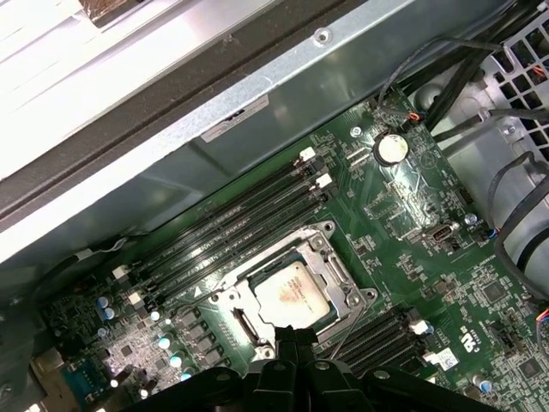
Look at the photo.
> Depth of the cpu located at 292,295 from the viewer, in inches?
Somewhere near 9.1 inches.
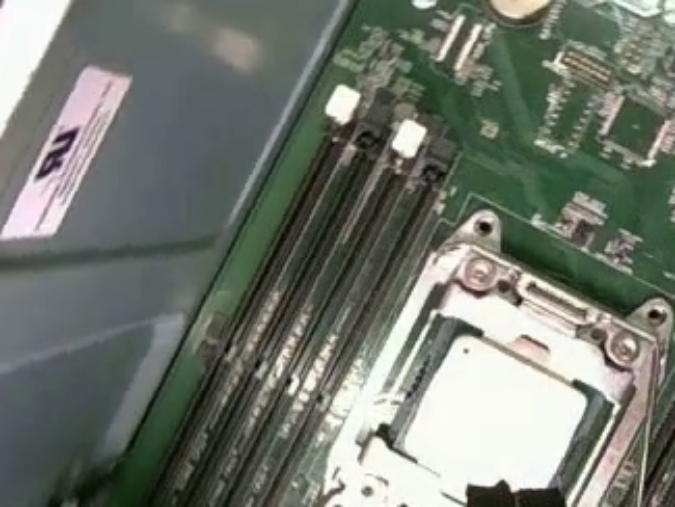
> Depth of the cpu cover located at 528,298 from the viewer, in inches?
Somewhere near 9.0 inches.
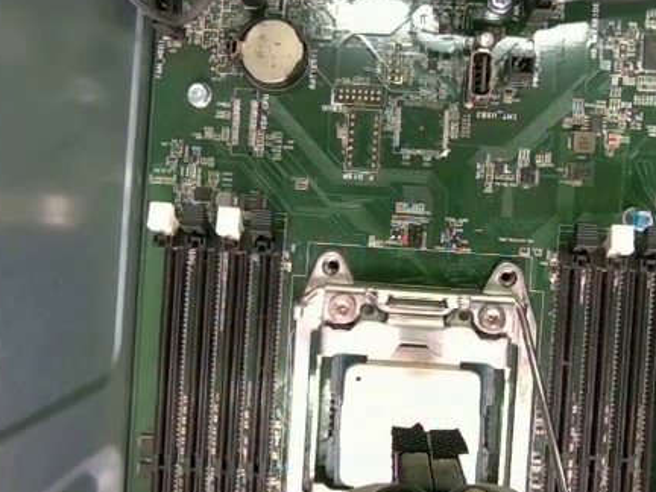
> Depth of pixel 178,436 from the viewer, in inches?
Somewhere near 7.9 inches.
